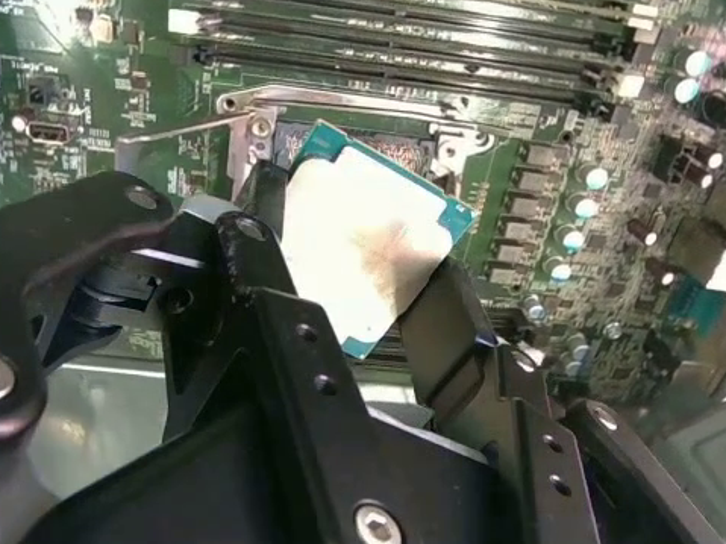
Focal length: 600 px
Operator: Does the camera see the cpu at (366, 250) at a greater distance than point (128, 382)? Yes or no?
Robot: no
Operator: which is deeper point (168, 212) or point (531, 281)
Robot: point (531, 281)
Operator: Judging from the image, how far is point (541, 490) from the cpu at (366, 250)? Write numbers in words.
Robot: three inches
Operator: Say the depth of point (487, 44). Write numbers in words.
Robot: eight inches
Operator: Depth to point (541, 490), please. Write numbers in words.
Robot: three inches
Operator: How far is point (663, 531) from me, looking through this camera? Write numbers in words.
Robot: four inches
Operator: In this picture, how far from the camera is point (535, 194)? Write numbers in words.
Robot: ten inches
